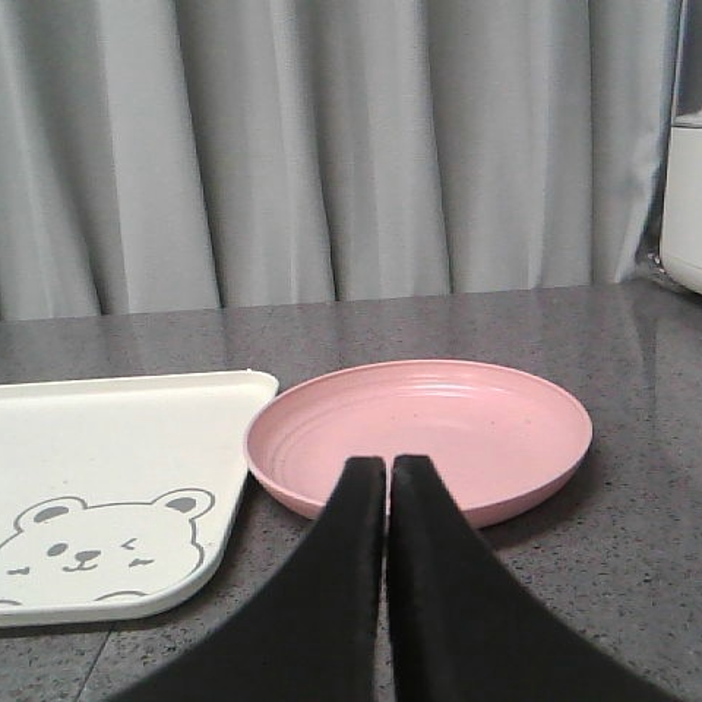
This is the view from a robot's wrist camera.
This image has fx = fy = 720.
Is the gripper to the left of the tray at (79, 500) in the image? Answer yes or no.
No.
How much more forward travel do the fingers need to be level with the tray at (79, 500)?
Approximately 9.5 inches.
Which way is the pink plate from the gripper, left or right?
Right.
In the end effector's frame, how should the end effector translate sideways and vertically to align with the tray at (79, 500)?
6.6 inches left, then 6.4 inches down.
